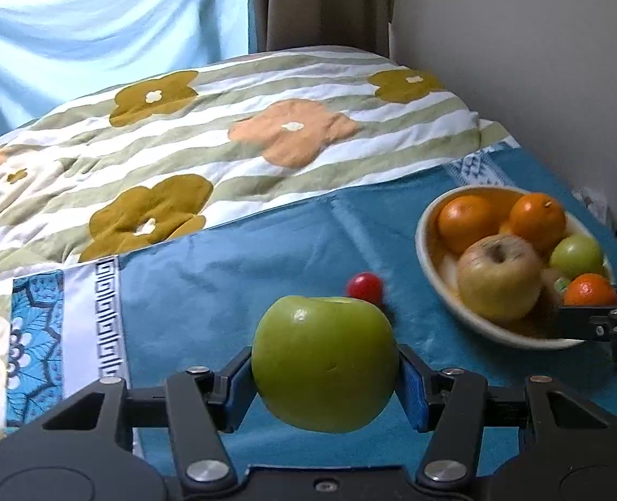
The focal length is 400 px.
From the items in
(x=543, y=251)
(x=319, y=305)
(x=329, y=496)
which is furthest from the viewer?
(x=543, y=251)

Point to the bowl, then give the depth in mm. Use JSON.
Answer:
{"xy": [422, 241], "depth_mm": 341}

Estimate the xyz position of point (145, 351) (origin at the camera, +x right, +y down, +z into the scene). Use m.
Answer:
(-0.137, 0.083, 0.310)

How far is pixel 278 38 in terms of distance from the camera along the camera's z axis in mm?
1366

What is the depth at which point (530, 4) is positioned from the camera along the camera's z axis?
2.607 ft

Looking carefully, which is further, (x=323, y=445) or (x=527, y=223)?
(x=527, y=223)

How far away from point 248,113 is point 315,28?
67.2 cm

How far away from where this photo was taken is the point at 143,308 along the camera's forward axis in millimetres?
341

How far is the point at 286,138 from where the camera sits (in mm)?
876

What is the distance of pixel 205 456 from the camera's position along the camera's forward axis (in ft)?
0.215

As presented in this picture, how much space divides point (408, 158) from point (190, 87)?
0.666 metres

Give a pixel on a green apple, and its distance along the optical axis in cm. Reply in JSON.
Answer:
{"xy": [326, 365], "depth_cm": 11.2}

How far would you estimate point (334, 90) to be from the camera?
3.410 feet

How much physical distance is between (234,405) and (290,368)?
20mm

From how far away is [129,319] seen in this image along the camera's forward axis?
332mm

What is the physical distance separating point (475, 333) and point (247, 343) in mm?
187

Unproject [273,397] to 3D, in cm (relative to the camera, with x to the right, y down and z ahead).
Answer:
(-1.1, 4.5, 11.9)

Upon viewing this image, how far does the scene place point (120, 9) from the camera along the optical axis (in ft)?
3.837

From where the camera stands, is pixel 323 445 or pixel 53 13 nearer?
pixel 323 445
